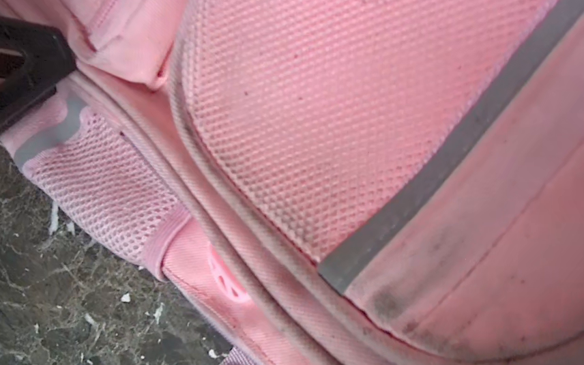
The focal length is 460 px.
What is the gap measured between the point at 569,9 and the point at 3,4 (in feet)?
0.756

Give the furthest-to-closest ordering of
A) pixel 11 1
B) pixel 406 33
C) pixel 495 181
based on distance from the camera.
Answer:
pixel 11 1, pixel 406 33, pixel 495 181

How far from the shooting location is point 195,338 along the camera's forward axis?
237 millimetres

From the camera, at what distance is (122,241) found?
217mm

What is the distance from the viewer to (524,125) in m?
0.097

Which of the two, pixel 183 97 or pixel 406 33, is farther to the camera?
pixel 183 97

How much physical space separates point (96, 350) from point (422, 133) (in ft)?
0.760

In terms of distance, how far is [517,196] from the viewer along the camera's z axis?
97 millimetres

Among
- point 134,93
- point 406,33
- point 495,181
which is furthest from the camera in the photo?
point 134,93

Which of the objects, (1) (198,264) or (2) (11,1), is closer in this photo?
(1) (198,264)

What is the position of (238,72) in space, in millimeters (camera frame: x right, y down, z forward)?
(-14, -30, 149)

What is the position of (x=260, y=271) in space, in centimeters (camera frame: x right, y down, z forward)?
(-0.8, 2.6, 14.1)

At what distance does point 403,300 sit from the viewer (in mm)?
111

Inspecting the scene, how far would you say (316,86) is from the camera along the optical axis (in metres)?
0.133

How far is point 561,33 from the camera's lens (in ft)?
0.313

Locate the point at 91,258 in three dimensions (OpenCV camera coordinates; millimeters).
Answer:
(-106, 41, 276)

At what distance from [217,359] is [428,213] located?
0.159 meters

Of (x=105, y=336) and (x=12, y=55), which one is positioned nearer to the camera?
(x=12, y=55)

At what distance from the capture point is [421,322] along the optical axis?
11.0 cm

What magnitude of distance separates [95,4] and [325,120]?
116mm

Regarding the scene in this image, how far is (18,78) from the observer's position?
0.615 ft

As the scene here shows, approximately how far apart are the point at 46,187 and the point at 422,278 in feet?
0.637
